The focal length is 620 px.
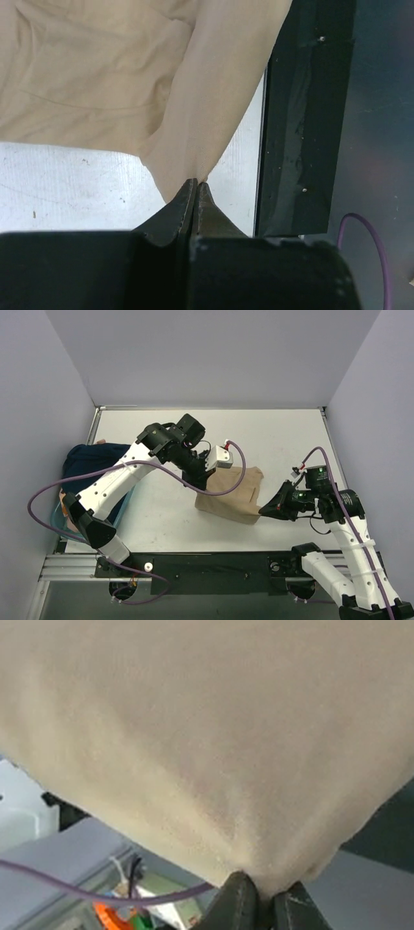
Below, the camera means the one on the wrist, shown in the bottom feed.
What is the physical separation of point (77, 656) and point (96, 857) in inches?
29.63

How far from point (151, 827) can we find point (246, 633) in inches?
2.88

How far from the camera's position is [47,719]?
203 mm

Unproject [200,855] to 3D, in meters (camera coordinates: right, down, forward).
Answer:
(-0.001, 0.020, 0.157)

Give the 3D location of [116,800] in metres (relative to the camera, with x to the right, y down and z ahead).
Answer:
(-0.026, 0.008, 0.184)

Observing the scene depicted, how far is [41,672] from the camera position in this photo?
0.211 metres

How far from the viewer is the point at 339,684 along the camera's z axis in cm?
17.7

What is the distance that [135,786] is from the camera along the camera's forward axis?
0.584 feet

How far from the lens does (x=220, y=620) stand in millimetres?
210

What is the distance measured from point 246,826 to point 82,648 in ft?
0.330

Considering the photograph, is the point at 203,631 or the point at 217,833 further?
the point at 203,631

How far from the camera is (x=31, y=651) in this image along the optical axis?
22.0 cm

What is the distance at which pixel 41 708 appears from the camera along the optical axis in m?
0.205

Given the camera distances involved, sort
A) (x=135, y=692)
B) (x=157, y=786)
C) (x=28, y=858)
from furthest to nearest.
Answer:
1. (x=28, y=858)
2. (x=135, y=692)
3. (x=157, y=786)

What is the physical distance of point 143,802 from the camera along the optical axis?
0.575ft

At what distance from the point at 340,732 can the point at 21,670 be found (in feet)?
0.370

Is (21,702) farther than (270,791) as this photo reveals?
Yes

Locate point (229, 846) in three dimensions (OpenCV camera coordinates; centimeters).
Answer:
(0.6, 1.7, 14.6)

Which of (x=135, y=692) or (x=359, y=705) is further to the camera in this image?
(x=135, y=692)

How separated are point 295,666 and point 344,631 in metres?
0.021

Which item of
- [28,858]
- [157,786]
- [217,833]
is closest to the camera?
[217,833]

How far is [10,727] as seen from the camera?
0.690ft

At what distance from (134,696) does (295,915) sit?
106mm
